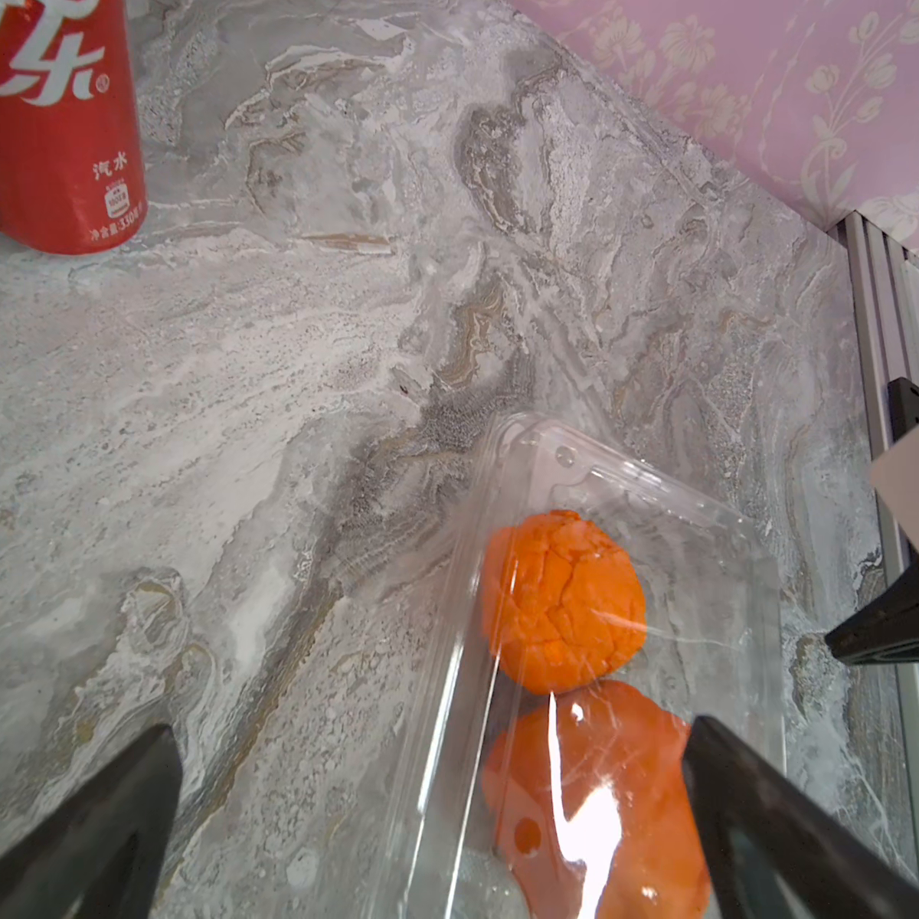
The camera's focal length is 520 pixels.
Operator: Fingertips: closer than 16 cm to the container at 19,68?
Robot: no
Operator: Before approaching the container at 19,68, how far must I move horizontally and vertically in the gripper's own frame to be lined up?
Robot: left 12.4 cm, up 11.4 cm
